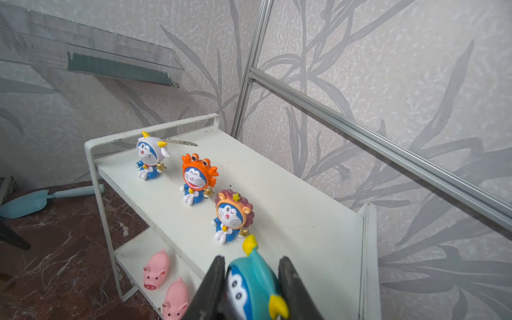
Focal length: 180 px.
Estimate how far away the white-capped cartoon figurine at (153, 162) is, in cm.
19.3
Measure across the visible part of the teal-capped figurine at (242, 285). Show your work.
Physical size ~ 2.2 cm
Endpoints: (225, 292), (274, 274)
Size in pixels = sqrt((274 - 225)**2 + (292 - 274)**2) = 52 px
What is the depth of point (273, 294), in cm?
7.0
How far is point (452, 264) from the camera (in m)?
0.368
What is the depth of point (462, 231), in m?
0.353
